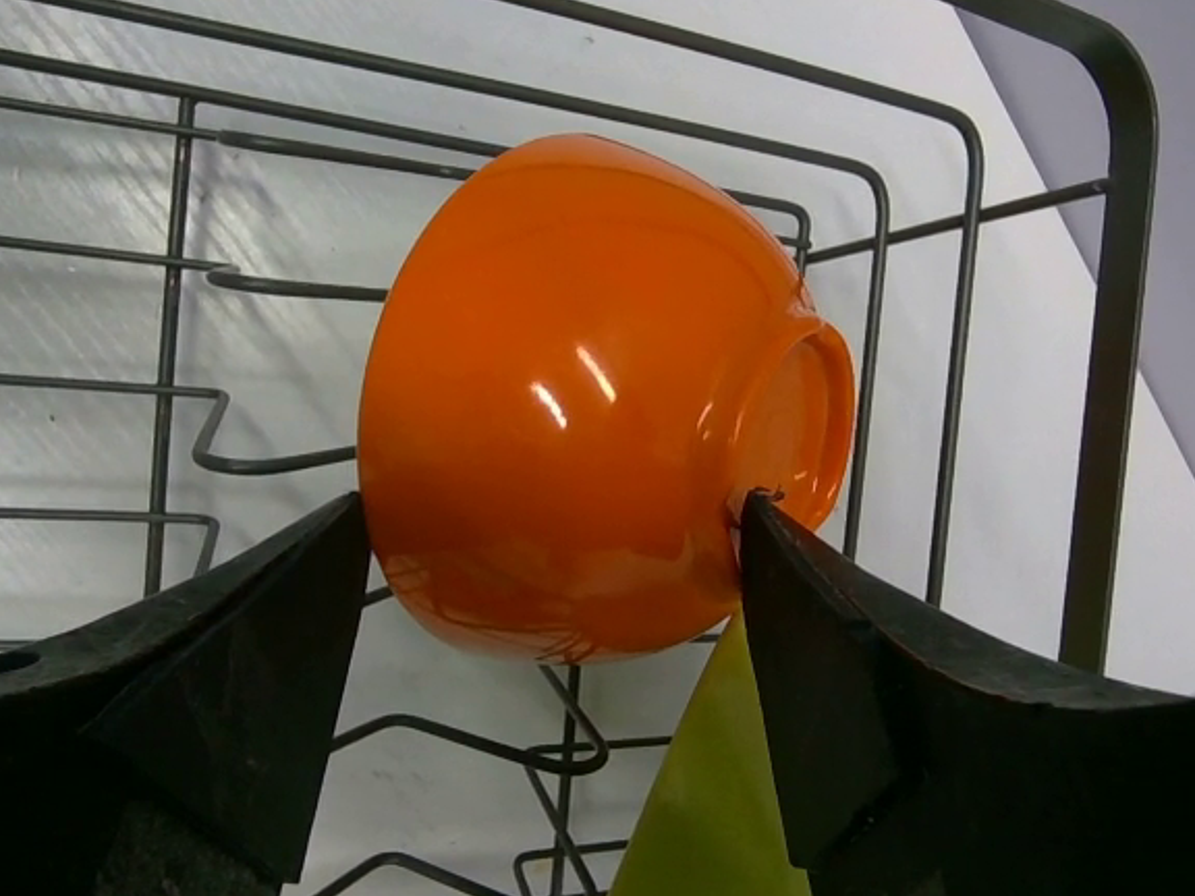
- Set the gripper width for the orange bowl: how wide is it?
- Roughly 9.2 centimetres
